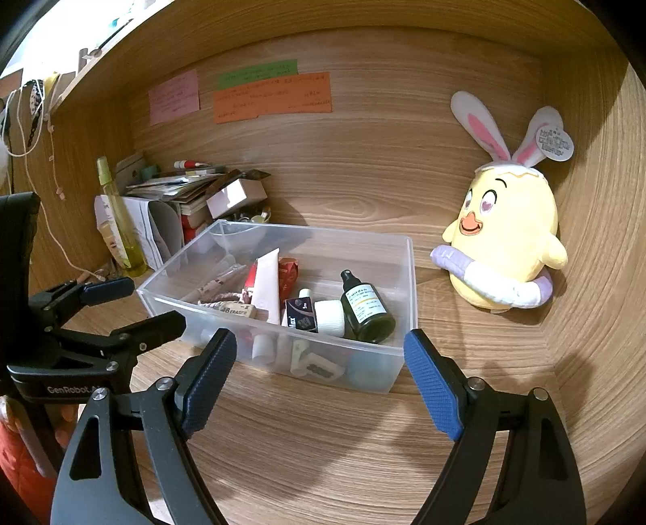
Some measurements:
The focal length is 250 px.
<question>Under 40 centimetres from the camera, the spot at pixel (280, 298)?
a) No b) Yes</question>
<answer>b</answer>
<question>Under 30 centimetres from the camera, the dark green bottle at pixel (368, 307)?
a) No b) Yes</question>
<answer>b</answer>
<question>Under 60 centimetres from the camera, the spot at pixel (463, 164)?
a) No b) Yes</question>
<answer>b</answer>
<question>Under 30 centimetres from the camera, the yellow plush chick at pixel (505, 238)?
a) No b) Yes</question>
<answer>b</answer>
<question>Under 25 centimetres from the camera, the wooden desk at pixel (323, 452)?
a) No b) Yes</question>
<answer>b</answer>
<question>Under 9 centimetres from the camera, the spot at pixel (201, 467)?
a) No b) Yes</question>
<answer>a</answer>
